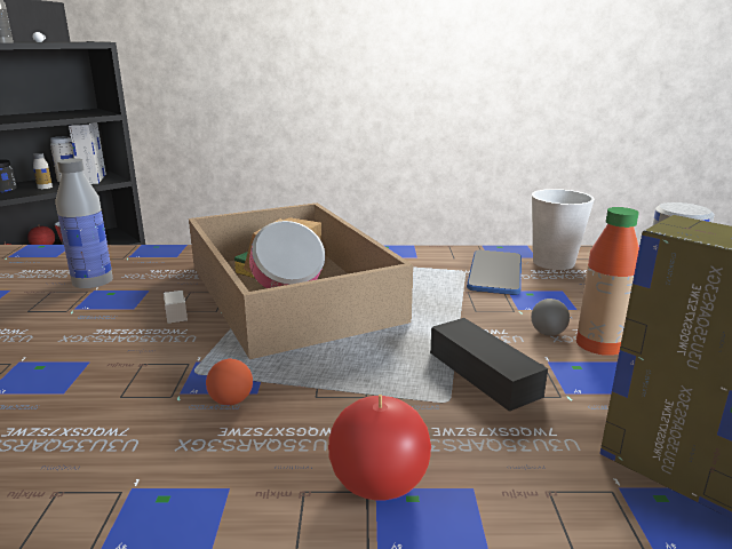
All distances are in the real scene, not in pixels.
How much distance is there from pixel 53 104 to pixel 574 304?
1952 millimetres

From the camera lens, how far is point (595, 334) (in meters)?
0.64

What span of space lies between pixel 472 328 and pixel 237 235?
1.368ft

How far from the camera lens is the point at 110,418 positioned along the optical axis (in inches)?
20.95

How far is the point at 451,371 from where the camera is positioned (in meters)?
0.61

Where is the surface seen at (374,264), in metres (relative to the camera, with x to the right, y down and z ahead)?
(0.011, -0.013, 0.758)

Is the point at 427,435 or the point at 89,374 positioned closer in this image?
the point at 427,435

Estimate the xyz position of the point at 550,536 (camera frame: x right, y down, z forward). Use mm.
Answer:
(128, 183, 408)

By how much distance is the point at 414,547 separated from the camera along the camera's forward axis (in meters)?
0.40

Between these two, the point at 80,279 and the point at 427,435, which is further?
the point at 80,279

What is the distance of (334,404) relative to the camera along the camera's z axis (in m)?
0.55

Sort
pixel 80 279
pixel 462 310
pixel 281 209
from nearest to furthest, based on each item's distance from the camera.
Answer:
pixel 462 310
pixel 80 279
pixel 281 209

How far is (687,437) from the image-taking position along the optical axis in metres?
0.43

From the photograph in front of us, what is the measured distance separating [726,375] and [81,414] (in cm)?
52.7

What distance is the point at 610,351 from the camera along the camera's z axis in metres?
0.64

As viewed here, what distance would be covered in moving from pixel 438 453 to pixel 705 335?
22.0 cm

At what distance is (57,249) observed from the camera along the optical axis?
94.3cm
